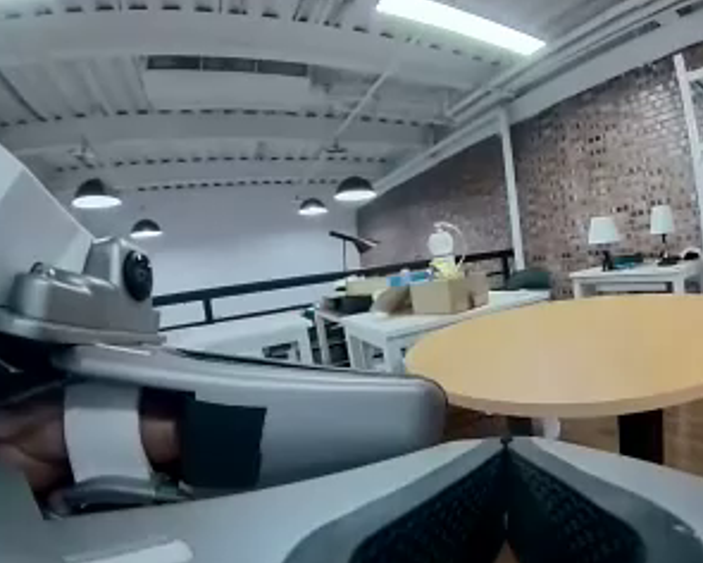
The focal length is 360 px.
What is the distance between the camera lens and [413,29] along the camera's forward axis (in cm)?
279.0

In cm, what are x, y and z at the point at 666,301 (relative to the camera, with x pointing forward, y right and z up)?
(86.5, 100.7, -8.4)

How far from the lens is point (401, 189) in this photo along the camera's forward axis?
20.126ft

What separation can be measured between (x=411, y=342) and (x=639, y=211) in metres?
2.295

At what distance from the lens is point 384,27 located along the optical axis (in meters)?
2.792

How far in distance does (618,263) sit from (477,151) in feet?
8.802

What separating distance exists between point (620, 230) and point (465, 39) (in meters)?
2.289

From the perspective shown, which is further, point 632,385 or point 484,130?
point 484,130

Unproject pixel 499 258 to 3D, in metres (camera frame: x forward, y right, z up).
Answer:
(3.771, 1.616, 0.252)

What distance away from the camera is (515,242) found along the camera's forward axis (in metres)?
3.464

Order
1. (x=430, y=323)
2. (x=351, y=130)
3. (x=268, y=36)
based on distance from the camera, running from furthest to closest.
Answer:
(x=351, y=130) > (x=268, y=36) > (x=430, y=323)

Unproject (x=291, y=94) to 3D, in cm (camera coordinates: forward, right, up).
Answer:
(323.6, -63.2, 166.9)

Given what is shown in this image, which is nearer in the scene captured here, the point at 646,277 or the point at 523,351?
the point at 523,351

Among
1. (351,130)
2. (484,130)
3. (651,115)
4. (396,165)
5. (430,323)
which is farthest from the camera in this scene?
(396,165)

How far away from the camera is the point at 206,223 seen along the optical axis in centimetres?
598.5

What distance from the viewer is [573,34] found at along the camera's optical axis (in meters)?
1.964

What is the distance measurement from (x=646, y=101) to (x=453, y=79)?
185.3 cm

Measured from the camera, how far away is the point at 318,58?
9.119 ft

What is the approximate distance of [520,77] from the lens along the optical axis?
2752mm

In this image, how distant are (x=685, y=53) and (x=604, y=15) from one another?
0.707 metres

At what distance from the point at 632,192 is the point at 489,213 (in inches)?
74.62

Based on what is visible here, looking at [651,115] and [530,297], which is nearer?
[530,297]

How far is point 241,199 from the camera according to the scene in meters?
6.105
